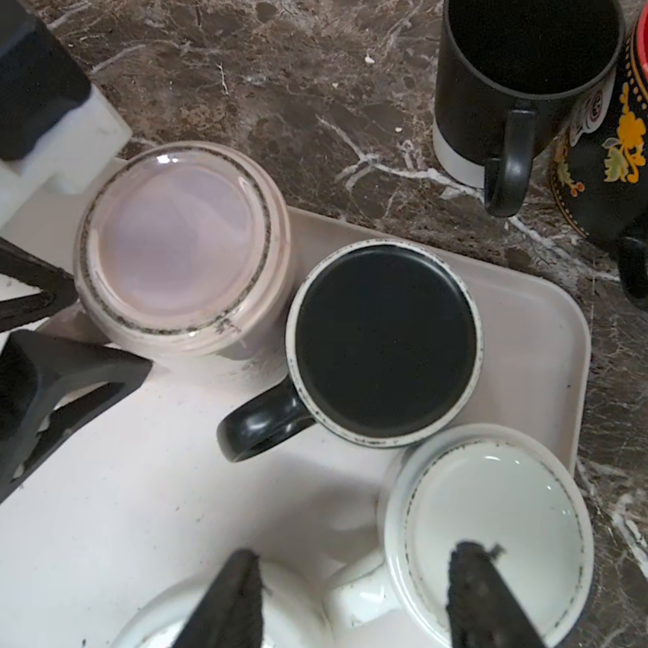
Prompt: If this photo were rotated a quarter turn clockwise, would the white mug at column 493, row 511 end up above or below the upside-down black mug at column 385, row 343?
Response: below

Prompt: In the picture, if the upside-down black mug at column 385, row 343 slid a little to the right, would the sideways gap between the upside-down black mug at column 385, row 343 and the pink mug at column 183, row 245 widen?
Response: yes

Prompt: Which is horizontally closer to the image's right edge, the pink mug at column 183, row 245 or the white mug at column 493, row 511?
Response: the white mug

